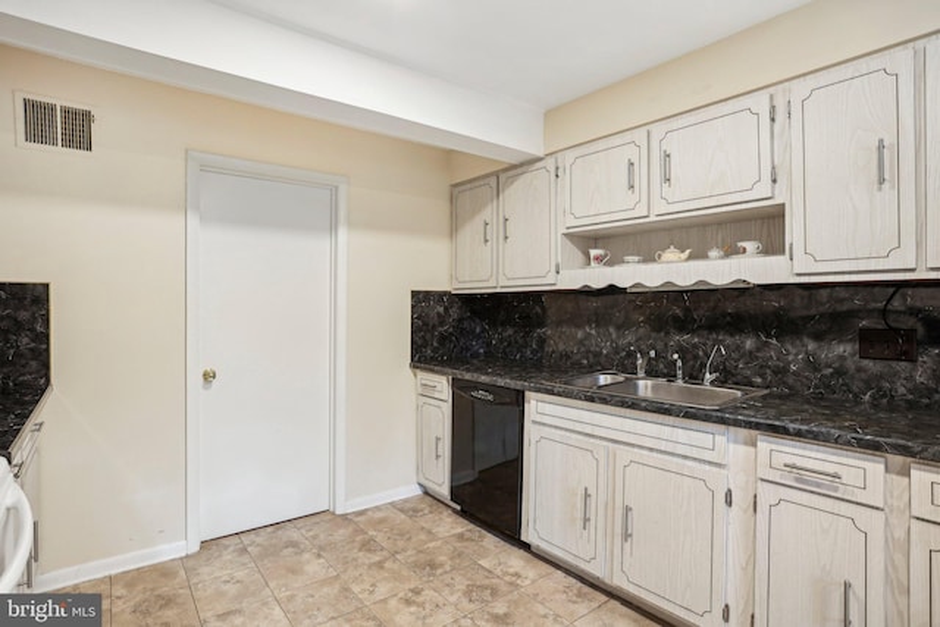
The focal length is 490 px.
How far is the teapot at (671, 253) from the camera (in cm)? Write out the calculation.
Opposite edges: (655, 253), (691, 253)
True size ≈ 17.0 cm
Size in the image = 691 - 655 = 36 px
Depth = focal length · true size / size in the image = 490 · 17.0 / 36 = 231.4 cm
